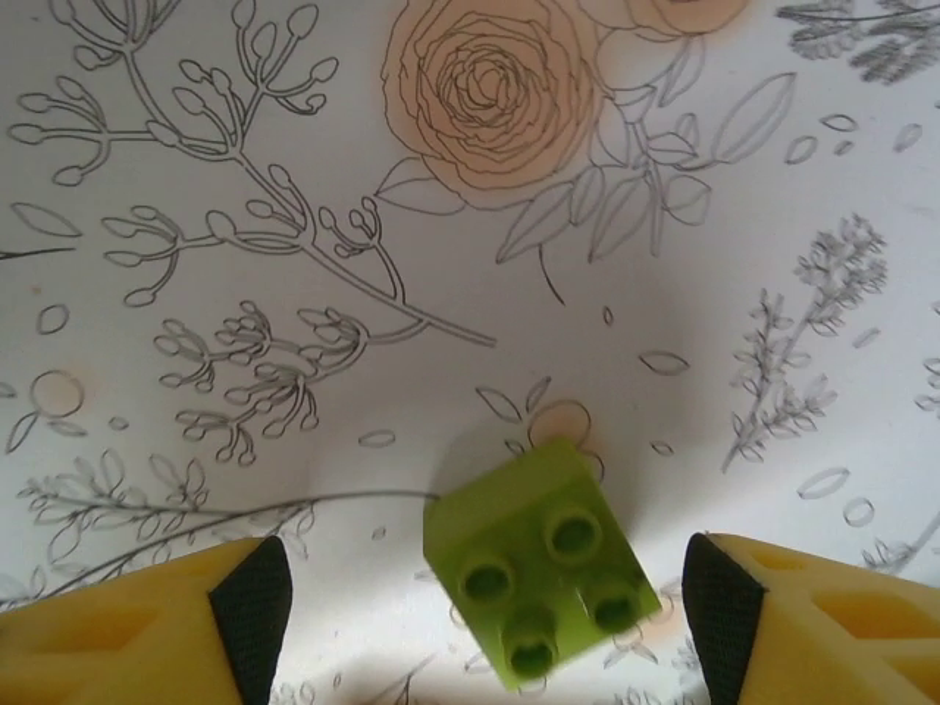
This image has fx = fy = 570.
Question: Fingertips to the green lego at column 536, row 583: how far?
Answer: 0.4 in.

